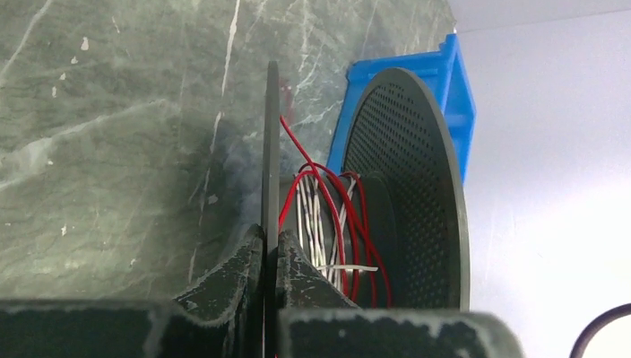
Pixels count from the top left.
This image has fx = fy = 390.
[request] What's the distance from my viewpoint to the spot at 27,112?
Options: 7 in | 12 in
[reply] 7 in
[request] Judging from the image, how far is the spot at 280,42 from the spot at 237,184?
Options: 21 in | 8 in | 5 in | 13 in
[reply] 5 in
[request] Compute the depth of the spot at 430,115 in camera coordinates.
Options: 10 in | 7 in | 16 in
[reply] 7 in
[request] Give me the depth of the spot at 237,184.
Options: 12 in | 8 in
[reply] 12 in
